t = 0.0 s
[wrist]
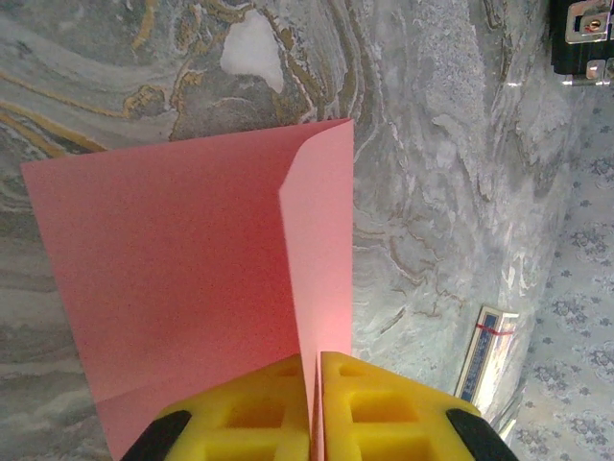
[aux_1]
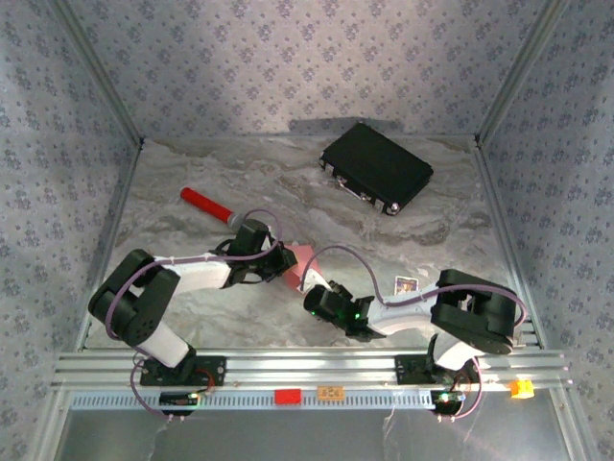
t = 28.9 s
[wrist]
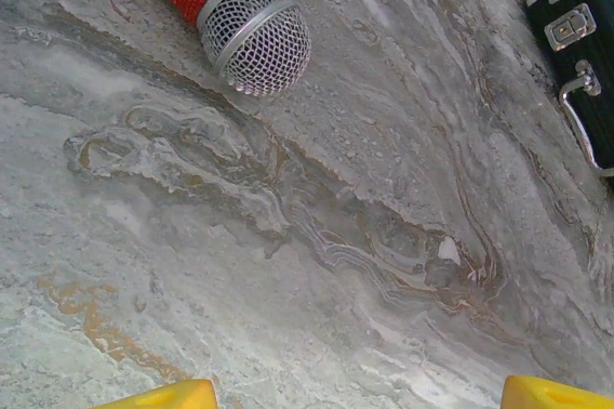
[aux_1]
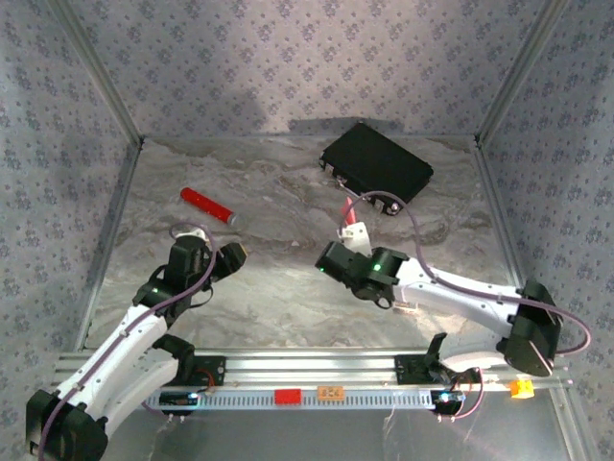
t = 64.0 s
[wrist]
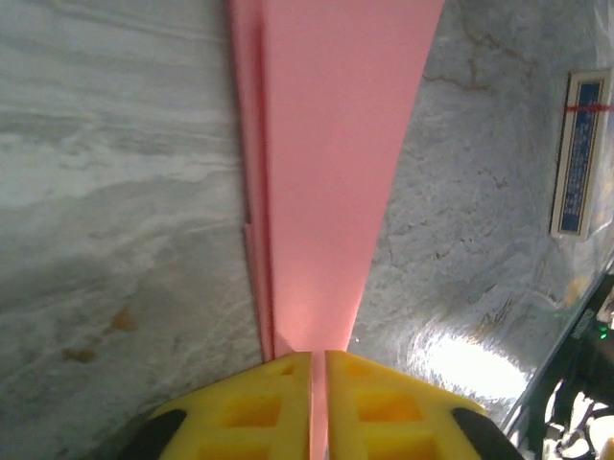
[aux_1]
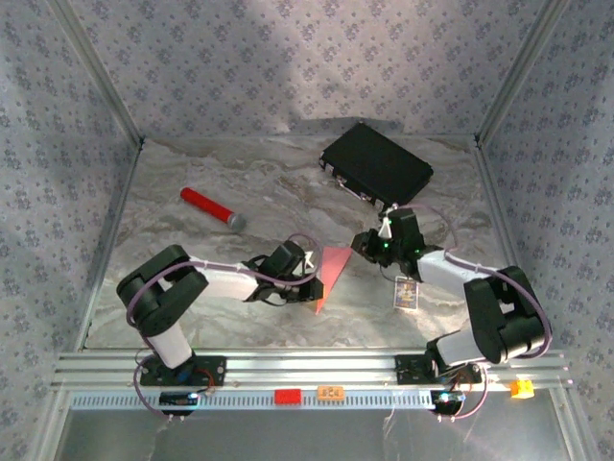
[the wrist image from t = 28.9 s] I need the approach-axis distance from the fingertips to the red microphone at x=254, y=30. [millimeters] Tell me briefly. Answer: 136 millimeters from the fingertips.
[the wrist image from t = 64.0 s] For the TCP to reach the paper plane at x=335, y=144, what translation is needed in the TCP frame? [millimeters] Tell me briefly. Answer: Go 4 millimeters to the right, 51 millimeters up and 23 millimeters forward.
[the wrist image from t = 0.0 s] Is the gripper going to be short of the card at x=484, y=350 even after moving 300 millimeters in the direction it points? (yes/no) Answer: No
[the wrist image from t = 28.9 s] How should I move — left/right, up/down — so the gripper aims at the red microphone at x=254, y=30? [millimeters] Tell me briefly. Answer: It needs 45 millimeters to the left and 75 millimeters up.
